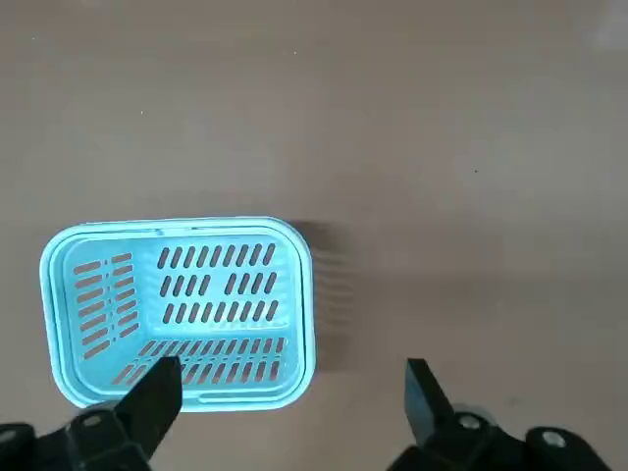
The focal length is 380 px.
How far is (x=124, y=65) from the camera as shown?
0.591 meters

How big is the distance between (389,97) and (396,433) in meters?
0.560

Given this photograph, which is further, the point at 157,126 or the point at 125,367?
the point at 157,126

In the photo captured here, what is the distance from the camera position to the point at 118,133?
60.4cm

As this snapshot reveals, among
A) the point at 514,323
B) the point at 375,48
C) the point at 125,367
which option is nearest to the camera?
the point at 125,367

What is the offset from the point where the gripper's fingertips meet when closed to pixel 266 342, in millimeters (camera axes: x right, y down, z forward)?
(-70, 111, 446)

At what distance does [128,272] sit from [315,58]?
443 mm

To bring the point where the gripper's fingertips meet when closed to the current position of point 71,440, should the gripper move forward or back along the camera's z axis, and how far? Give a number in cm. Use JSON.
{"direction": "back", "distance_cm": 6.6}

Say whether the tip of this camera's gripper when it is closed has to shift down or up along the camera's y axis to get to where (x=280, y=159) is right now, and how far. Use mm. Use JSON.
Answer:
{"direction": "up", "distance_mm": 180}

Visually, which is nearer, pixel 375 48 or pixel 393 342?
pixel 375 48

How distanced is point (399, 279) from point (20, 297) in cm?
63.8

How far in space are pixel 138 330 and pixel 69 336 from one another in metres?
0.149

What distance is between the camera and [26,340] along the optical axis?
2.122 feet

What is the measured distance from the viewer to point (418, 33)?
1.894 ft

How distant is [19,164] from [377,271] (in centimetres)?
60.7

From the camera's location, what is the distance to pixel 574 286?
2.027 feet

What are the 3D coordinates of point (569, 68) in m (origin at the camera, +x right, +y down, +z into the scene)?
(0.389, -0.265, 0.578)

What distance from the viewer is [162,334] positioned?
2.076ft

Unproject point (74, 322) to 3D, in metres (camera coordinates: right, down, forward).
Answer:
(-0.306, 0.103, 0.478)

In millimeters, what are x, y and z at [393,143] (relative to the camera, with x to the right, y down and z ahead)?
(123, -153, 598)

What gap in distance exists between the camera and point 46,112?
0.602m

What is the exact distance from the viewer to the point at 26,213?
62.2 cm

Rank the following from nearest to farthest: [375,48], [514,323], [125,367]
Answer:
[125,367] < [375,48] < [514,323]

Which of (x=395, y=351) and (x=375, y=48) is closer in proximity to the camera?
(x=375, y=48)

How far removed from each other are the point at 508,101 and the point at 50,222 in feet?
2.497

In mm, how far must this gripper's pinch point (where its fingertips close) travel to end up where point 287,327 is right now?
486

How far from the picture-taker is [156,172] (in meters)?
0.610
